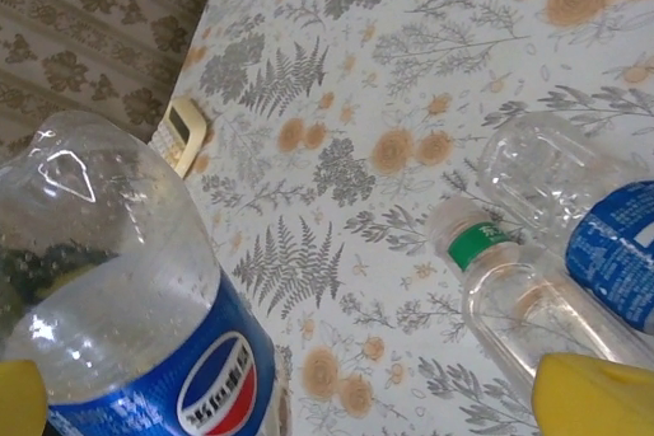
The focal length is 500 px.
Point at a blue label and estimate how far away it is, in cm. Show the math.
Position in the image: (630, 230)
Opposite edges: (626, 186), (626, 322)
Span in the image = 322 - 186 = 136 px
Actual span ≈ 6.2 cm
Distance = focal length × actual span / span in the image = 500 × 6.2 / 136 = 22.8 cm
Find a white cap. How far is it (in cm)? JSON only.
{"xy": [454, 219], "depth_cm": 30.9}
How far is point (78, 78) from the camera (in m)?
0.802
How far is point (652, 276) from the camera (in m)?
0.207
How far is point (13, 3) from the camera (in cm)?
73.6
